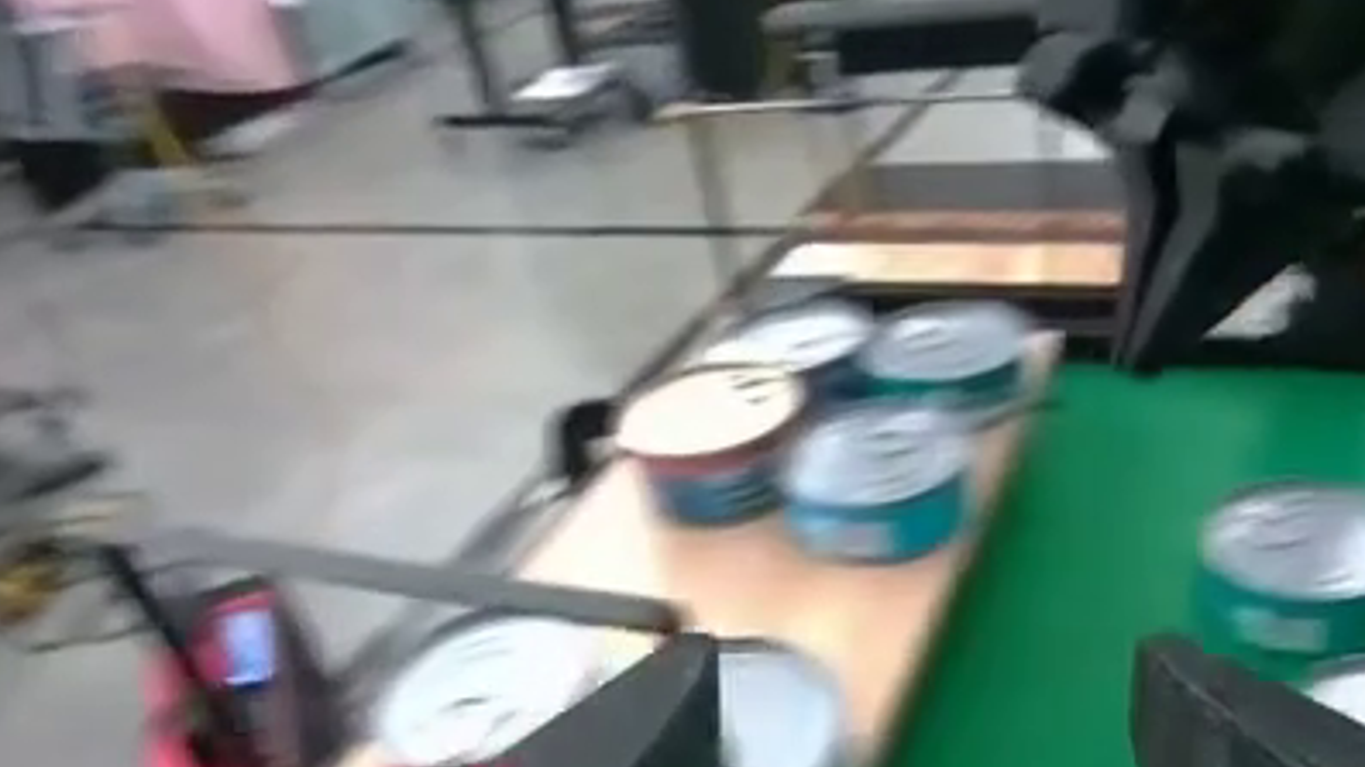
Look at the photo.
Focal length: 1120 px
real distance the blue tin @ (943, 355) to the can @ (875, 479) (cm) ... 10.9
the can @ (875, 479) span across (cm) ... 7.8
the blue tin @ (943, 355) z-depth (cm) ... 55.6
